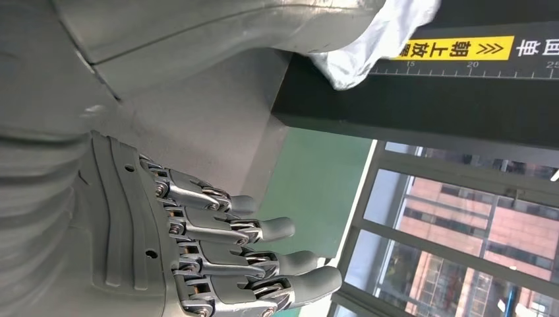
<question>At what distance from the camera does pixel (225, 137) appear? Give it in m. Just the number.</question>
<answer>0.276</answer>
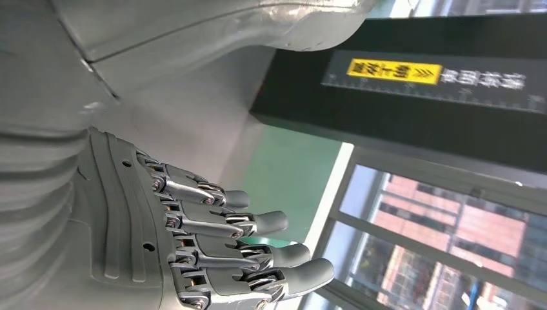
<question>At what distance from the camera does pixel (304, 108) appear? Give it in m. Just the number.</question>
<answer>0.321</answer>
